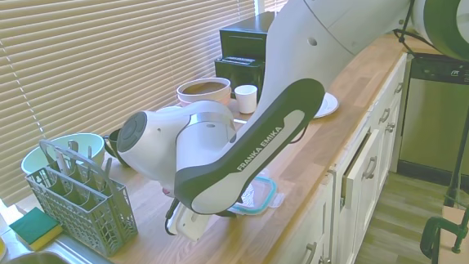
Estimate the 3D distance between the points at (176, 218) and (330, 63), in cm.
39.5
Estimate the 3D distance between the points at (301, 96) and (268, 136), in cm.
6.4
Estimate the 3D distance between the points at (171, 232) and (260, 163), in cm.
26.9
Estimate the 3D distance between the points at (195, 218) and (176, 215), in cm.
4.1
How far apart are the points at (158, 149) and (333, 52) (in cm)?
29.0
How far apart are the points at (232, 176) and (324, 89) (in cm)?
16.1
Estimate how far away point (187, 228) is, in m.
0.59
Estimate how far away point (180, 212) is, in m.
0.58
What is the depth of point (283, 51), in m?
0.38
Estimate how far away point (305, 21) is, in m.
0.36
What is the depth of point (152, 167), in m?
0.49
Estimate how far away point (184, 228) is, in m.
0.58
